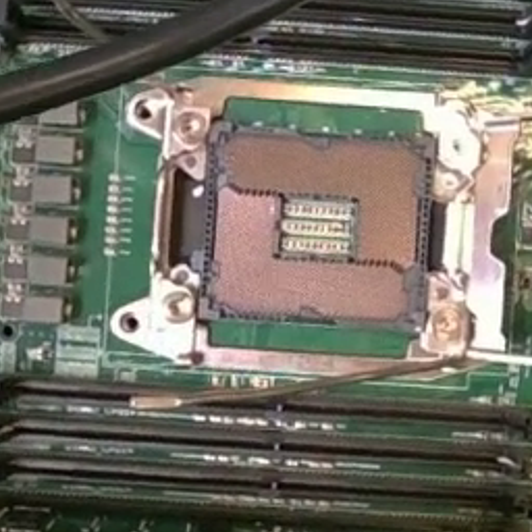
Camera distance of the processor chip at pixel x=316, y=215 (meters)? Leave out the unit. 0.217
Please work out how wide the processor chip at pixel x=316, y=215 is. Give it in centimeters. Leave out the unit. 5.7
